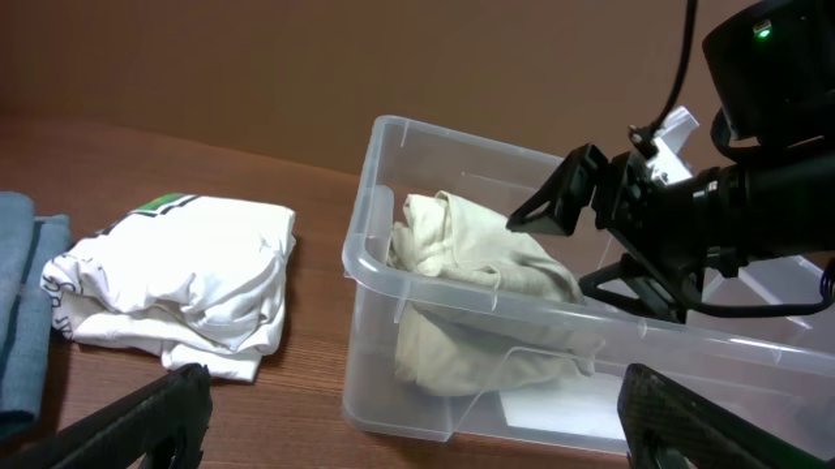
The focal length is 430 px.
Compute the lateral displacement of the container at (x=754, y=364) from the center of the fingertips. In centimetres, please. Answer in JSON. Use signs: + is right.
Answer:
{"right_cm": 19}
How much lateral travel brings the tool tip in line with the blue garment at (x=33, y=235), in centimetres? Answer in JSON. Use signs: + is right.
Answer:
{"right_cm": -28}
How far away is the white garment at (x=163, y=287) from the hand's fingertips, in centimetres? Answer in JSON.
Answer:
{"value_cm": 25}
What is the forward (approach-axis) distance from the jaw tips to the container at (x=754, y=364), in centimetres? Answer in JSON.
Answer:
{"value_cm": 11}
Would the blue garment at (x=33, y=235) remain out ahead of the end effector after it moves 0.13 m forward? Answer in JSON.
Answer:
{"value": true}
